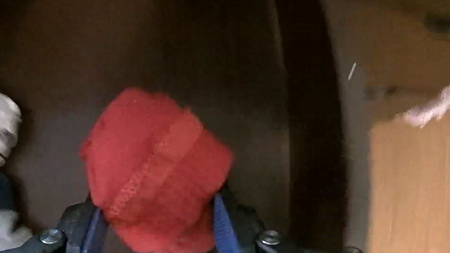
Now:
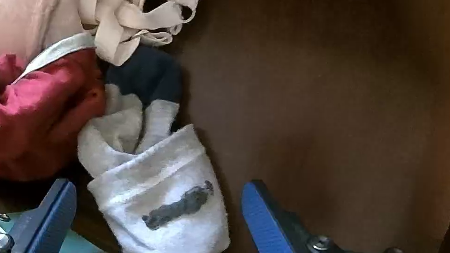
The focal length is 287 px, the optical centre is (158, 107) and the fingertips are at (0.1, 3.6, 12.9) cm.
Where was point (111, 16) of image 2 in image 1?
out of view
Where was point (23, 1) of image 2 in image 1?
out of view
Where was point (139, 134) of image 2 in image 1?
out of view
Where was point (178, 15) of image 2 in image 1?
[1, 140]
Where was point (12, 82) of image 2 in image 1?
out of view
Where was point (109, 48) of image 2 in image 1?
out of view
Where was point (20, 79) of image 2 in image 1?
out of view
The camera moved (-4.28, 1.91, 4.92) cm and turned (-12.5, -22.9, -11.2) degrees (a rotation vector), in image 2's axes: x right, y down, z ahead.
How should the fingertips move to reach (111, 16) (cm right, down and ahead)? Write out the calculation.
Same point in image 1: out of view, so can't triangulate
Depth by eye ≈ 16.4 cm
Right of the camera ≈ -2.8 cm
Down from the camera ≈ -5.5 cm
From the fingertips = (right, down, depth) - fingertips = (-2.8, -5.5, 16.4) - (0.1, 3.6, 12.9) = (-2.9, -9.1, 3.5) cm
Would the fingertips close on that exact spot? no
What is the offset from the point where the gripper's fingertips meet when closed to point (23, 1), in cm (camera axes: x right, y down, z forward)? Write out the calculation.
Same point in image 1: out of view, so can't triangulate
Depth by eye ≈ 14.8 cm
Right of the camera ≈ -8.0 cm
Down from the camera ≈ -6.3 cm
From the fingertips = (right, down, depth) - fingertips = (-8.0, -6.3, 14.8) - (0.1, 3.6, 12.9) = (-8.1, -9.9, 1.9) cm
Would the fingertips close on that exact spot? no
